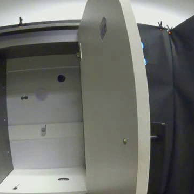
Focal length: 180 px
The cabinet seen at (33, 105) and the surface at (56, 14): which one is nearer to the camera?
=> The cabinet seen at (33, 105) is closest.
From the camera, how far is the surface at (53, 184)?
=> I'd say 51.5 cm.
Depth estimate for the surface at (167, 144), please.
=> Maybe 104.5 cm.
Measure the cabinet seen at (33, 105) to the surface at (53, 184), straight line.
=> It comes to 40.6 cm.
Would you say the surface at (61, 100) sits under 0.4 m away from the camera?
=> nope
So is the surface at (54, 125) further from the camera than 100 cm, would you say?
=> nope
